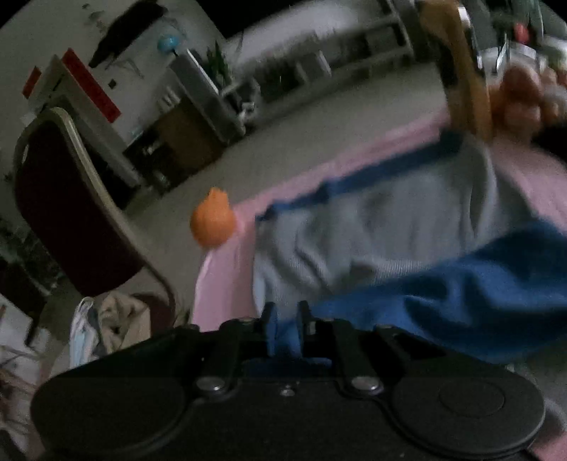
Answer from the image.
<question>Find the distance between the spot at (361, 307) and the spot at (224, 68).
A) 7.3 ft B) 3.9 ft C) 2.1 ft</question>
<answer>A)</answer>
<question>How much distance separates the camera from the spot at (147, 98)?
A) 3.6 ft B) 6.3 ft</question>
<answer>B)</answer>
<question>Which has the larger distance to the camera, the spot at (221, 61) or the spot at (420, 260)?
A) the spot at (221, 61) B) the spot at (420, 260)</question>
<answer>A)</answer>
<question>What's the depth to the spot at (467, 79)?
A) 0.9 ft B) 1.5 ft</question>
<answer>A)</answer>
